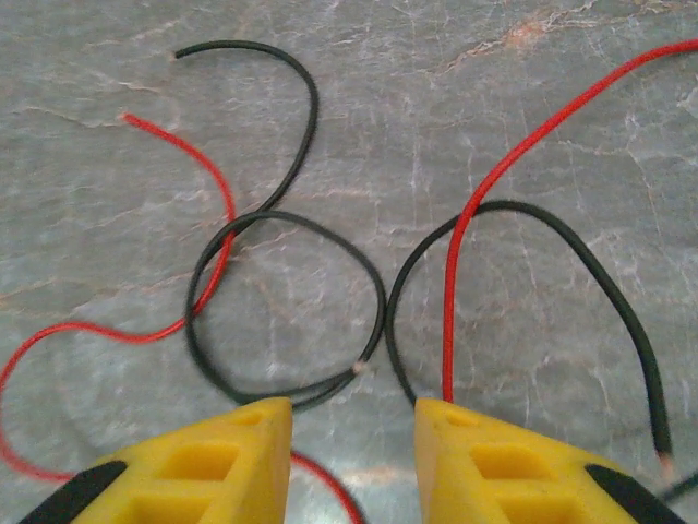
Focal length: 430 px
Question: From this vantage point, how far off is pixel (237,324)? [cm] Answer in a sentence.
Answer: Along the camera's viewing axis, pixel (237,324) is 17.7 centimetres out.

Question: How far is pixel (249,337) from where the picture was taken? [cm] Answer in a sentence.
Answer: The z-distance from the camera to pixel (249,337) is 17.5 centimetres.

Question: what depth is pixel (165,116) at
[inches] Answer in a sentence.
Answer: Pixel (165,116) lies at roughly 7.8 inches from the camera.

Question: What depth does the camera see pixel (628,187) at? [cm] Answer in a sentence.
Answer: The camera sees pixel (628,187) at a depth of 15.0 centimetres.

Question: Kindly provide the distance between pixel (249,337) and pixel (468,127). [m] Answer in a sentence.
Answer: The vector from pixel (249,337) to pixel (468,127) has a length of 0.122 metres.

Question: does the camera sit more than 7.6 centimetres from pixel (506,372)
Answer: yes

